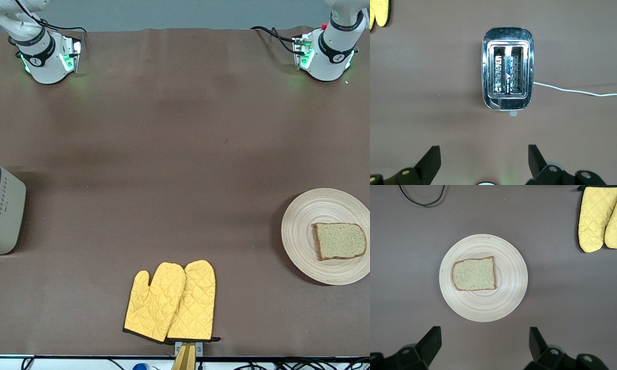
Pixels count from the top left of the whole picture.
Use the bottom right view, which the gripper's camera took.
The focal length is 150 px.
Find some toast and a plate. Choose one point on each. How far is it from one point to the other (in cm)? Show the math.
Toast: at (474, 274), depth ≈ 51.2 cm
Plate: at (512, 285), depth ≈ 53.2 cm
Offset in the image plane ≈ 13.8 cm
Depth offset = 53.2 - 51.2 = 2.0 cm
Total distance = √(offset in the image plane² + depth offset²) = √(13.8² + 2.0²) = 13.9 cm
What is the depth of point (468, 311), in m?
0.528
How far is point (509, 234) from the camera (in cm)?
53.9
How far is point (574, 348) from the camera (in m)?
0.592
